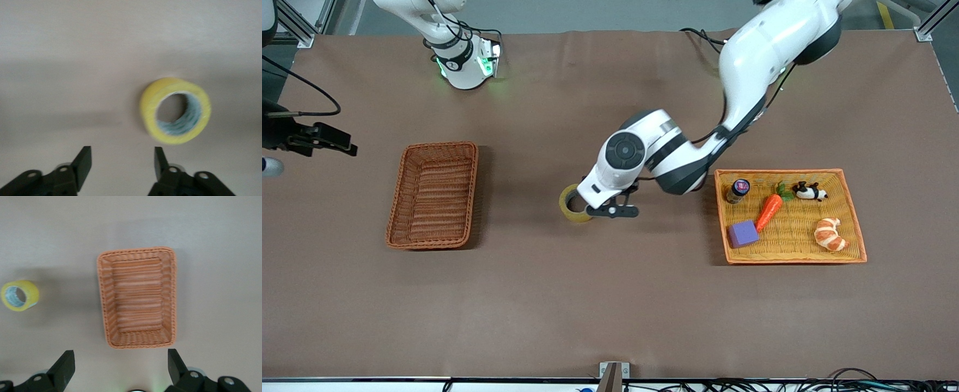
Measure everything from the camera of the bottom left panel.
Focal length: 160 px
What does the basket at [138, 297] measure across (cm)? 24.3
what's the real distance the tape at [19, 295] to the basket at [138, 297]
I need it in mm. 460
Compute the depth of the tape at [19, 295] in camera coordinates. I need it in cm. 60.8
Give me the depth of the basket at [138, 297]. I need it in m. 0.572
